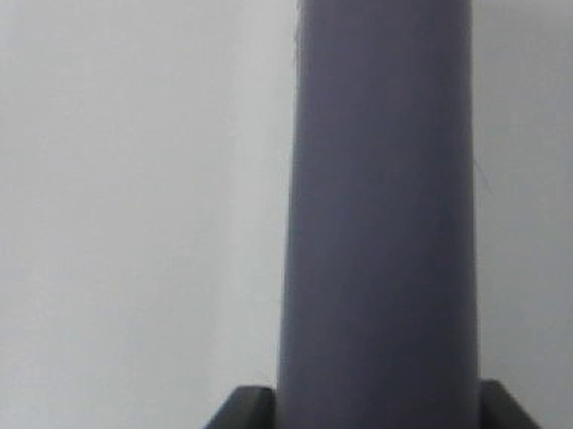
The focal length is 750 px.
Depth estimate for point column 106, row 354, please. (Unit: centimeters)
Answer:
approximately 30.8 cm
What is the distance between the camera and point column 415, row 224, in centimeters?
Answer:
approximately 9.9 cm
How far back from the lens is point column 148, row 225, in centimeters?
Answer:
approximately 31.2 cm
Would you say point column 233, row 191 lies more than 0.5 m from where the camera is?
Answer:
no
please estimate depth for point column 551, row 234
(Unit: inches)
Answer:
approximately 10.4 in
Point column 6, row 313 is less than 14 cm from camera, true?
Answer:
no
